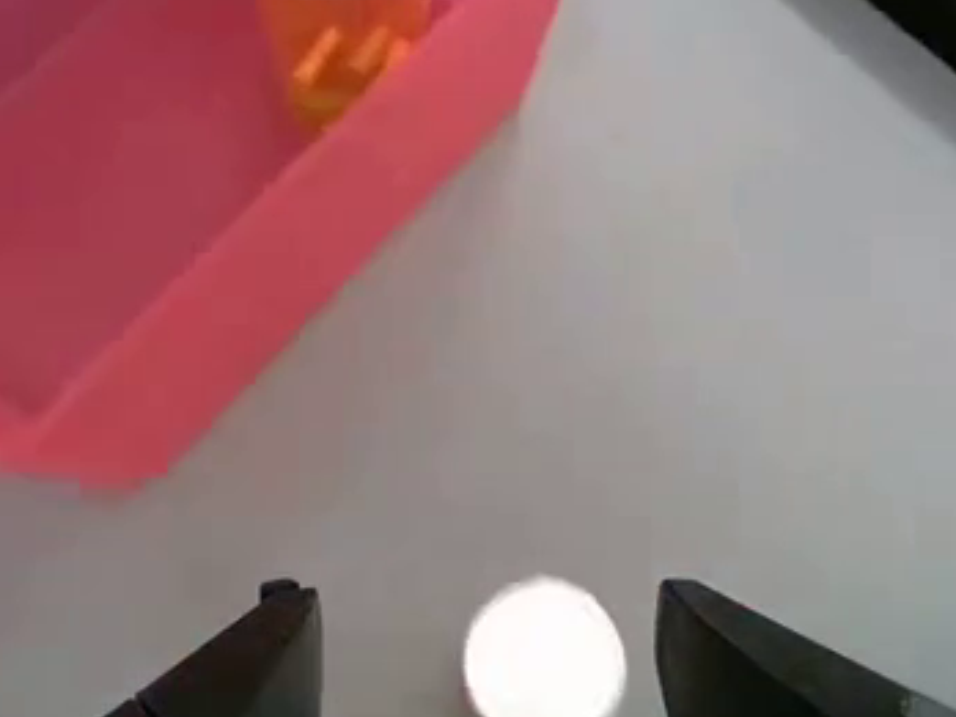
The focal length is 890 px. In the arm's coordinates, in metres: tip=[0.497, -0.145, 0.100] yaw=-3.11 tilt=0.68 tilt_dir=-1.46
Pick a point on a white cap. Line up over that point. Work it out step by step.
White cap: at (545, 663)
Where the gripper would land: (509, 662)
Offset right in the image ≈ 0.005 m
Offset up in the image ≈ 0.000 m
Image right, in the arm's axes = (cos(yaw), sin(yaw)) = (cos(-3.11), sin(-3.11)) = (-1.000, -0.032)
Image up, in the arm's axes = (-sin(yaw), cos(yaw)) = (0.032, -1.000)
Move = offset right × image right + offset up × image up = 0.005 × (-1.000, -0.032) + 0.000 × (0.032, -1.000) = (-0.005, 0.000) m
New position = tip + move = (0.497, -0.145) + (-0.005, 0.000) = (0.492, -0.145) m
Length of the move = √((-0.005)² + 0.000²) = 0.005 m
Lined up already (within 0.02 m)? 0.005 < 0.02, so yes
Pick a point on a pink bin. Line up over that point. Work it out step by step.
Pink bin: at (75, 237)
Where the gripper would land: (509, 662)
Offset right in the image ≈ -0.108 m
Offset up in the image ≈ 0.113 m
Image right, in the arm's axes = (cos(yaw), sin(yaw)) = (cos(-3.11), sin(-3.11)) = (-1.000, -0.032)
Image up, in the arm's axes = (-sin(yaw), cos(yaw)) = (0.032, -1.000)
Move = offset right × image right + offset up × image up = -0.108 × (-1.000, -0.032) + 0.113 × (0.032, -1.000) = (0.112, -0.110) m
New position = tip + move = (0.497, -0.145) + (0.112, -0.110) = (0.609, -0.255) m
Length of the move = √(0.112² + (-0.110)²) = 0.157 m
Lined up already (within 0.02 m)? 0.157 ≥ 0.02, so no
